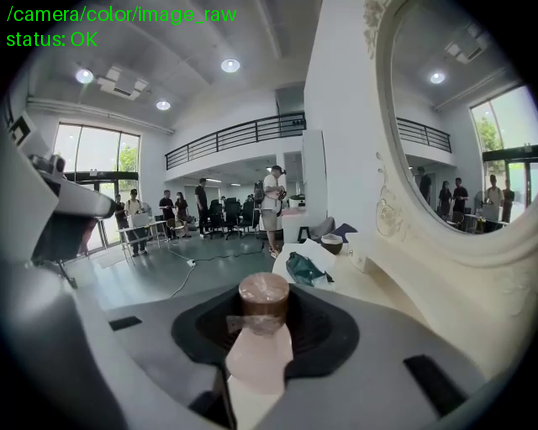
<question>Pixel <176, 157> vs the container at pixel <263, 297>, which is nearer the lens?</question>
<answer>the container at pixel <263, 297></answer>
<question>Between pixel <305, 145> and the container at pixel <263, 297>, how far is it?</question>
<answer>1.80 m</answer>
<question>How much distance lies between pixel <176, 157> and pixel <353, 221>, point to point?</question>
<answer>6.12 m</answer>
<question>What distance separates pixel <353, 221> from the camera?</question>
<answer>0.71 m</answer>
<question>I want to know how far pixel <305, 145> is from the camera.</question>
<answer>1.50 m</answer>
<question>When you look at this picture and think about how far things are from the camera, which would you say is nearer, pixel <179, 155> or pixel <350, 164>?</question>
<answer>pixel <350, 164></answer>
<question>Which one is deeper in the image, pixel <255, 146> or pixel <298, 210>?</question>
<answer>pixel <255, 146></answer>
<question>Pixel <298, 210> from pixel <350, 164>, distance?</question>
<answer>1.43 m</answer>
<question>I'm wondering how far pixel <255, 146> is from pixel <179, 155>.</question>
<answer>3.31 m</answer>
